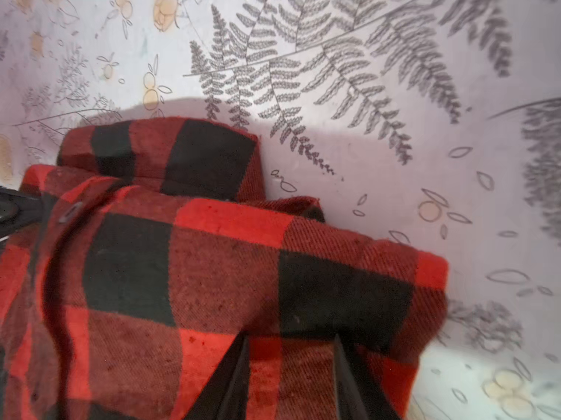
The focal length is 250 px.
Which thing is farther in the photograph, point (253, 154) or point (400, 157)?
point (253, 154)

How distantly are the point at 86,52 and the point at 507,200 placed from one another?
0.803 feet

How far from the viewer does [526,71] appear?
0.073 meters

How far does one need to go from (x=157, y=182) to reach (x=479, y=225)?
0.142 m

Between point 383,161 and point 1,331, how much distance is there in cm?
22.6

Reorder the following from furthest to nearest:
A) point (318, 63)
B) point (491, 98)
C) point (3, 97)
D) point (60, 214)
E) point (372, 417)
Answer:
point (3, 97), point (60, 214), point (318, 63), point (491, 98), point (372, 417)

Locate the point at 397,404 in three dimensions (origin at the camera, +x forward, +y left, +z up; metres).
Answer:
(0.085, -0.041, -0.064)

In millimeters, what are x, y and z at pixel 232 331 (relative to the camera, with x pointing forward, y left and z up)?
(92, 17, -42)

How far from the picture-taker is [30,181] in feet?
0.538

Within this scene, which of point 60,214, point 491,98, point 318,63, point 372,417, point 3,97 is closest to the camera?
point 372,417

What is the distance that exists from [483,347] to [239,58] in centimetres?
15.2

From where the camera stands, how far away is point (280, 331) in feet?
0.295

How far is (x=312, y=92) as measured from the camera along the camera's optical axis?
0.105 m

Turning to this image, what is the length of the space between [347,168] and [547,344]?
0.088 metres

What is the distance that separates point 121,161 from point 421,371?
17.3cm

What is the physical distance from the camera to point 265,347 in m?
0.091

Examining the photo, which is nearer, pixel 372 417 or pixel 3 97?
pixel 372 417

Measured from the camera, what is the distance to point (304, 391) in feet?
0.298

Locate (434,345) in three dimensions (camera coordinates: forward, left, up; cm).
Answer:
(9.5, -6.1, -5.0)

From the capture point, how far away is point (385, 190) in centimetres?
9.6

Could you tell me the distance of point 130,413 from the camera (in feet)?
0.386

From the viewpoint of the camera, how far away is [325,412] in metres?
0.089

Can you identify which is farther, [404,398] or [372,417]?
[404,398]
